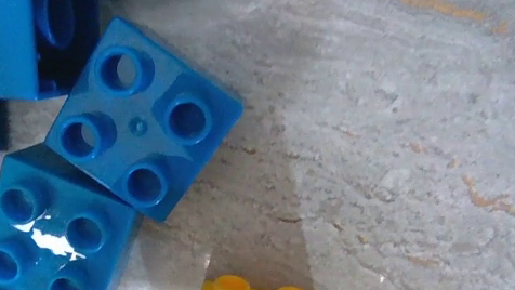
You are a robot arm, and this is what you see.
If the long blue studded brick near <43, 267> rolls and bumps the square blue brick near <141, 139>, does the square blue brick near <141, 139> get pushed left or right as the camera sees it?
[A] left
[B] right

[B]

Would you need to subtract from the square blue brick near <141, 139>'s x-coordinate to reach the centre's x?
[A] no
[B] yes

[A]

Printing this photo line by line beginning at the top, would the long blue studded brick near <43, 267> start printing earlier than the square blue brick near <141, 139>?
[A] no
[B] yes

[A]

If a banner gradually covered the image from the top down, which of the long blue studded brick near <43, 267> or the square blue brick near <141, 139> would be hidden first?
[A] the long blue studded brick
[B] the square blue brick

[B]

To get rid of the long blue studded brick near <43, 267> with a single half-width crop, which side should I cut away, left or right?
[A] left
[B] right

[A]

